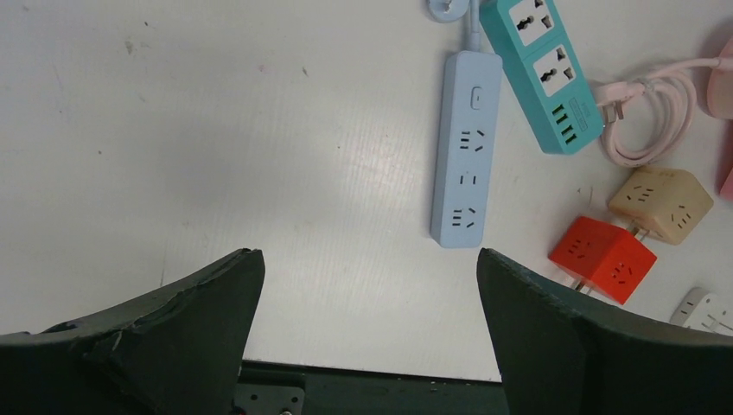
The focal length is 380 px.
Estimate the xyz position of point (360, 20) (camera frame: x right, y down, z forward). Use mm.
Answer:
(-16, -162, 334)

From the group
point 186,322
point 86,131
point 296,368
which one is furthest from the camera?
point 296,368

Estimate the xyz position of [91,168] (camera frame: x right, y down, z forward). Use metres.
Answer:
(-0.246, -0.029, 0.316)

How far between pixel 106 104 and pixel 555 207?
0.443m

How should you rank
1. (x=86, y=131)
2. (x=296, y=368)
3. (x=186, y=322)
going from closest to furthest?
(x=186, y=322)
(x=86, y=131)
(x=296, y=368)

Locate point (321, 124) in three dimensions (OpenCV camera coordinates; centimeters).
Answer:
(-5.2, -7.2, 34.5)

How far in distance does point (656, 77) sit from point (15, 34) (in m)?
0.573

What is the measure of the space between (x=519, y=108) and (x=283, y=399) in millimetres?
381

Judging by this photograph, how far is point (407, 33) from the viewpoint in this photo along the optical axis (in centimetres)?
34.4

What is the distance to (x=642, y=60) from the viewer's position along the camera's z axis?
404mm

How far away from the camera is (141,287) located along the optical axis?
0.339m

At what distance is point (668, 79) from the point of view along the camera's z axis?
15.76 inches

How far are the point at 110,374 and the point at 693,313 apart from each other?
0.604 m

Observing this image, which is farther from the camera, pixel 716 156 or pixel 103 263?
pixel 716 156

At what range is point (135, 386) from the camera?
70 millimetres

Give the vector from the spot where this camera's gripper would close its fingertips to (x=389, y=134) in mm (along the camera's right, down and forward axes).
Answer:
(13, -83, 209)

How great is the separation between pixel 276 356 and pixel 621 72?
0.466m

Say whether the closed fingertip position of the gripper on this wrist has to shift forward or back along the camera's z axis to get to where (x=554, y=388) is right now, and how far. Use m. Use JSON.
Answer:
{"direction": "back", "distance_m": 0.063}

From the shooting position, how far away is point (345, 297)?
378mm

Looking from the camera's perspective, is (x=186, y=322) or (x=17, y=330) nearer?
(x=186, y=322)

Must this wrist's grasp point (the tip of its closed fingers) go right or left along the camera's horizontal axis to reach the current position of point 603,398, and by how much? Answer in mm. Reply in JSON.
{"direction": "right", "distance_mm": 43}

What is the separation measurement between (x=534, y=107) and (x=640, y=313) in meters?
0.307

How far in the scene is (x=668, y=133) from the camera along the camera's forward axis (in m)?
0.407

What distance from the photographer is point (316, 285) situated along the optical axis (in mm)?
369

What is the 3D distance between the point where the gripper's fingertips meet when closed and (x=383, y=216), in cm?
22.2

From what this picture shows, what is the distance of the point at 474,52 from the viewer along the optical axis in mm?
330

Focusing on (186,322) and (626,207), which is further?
(626,207)
